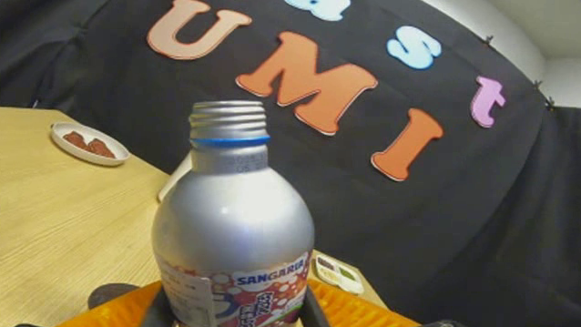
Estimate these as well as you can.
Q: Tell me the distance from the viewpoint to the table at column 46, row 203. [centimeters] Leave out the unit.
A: 32.0
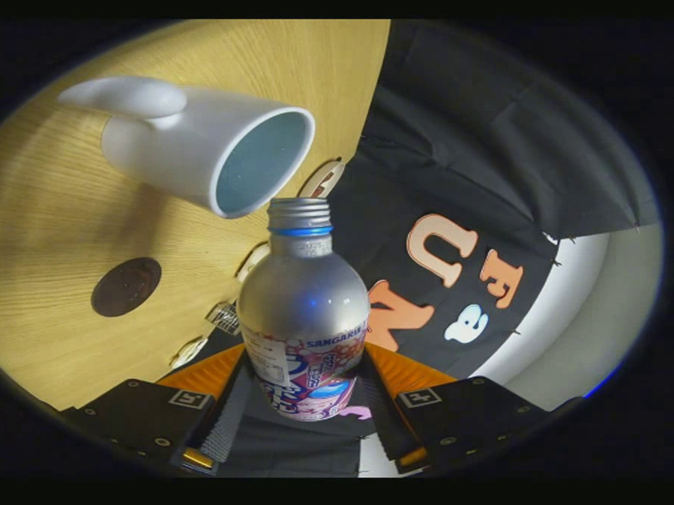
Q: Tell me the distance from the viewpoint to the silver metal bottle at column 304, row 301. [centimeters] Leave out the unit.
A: 9.7
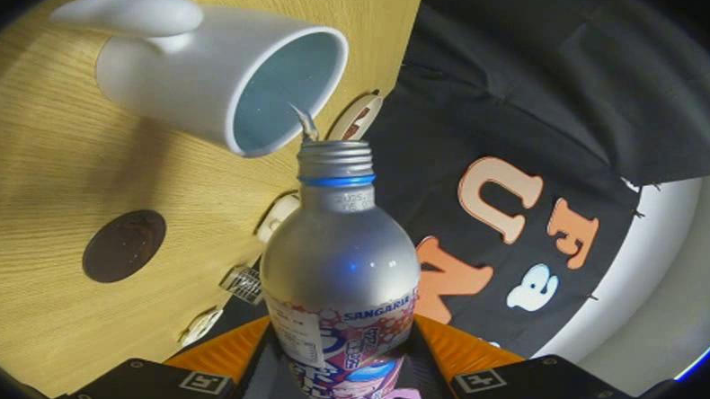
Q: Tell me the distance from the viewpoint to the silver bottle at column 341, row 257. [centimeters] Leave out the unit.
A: 9.8
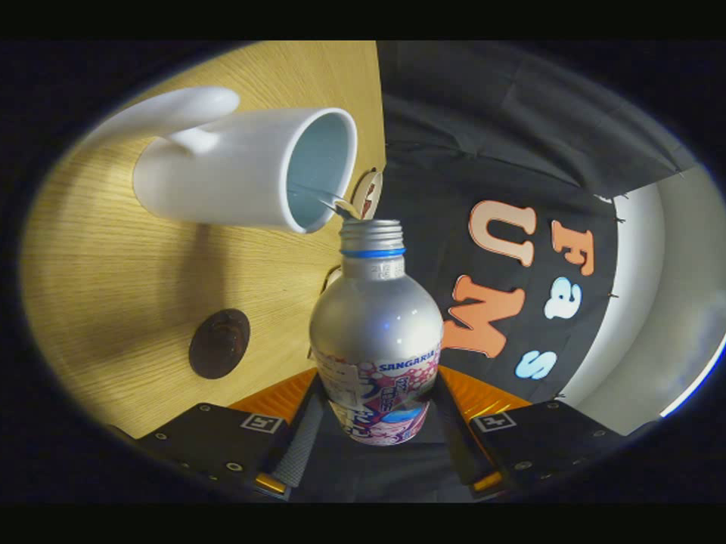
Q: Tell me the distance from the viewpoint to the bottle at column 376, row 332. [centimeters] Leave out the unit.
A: 9.6
